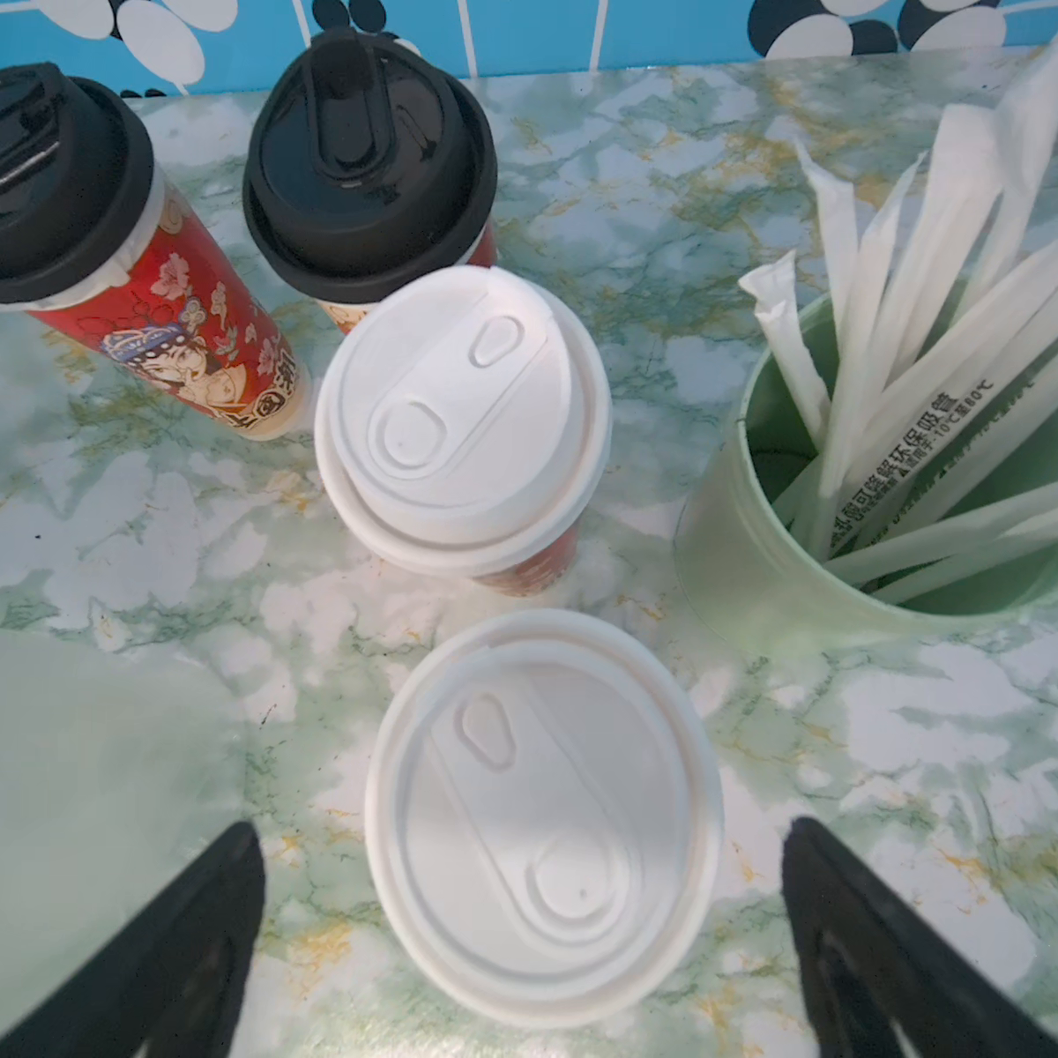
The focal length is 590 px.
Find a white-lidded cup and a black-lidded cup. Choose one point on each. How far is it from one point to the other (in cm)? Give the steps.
White-lidded cup: pixel (464, 413), depth ≈ 16.6 cm
Black-lidded cup: pixel (369, 174), depth ≈ 18.9 cm
Difference in the image plane ≈ 8.2 cm
Depth difference = 18.9 − 16.6 = 2.3 cm
Straight-line distance = √(difference in the image plane² + depth difference²) = √(8.2² + 2.3²) = 8.5 cm
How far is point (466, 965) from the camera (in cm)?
13.3
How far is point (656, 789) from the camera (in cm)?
13.7
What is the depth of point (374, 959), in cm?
28.7
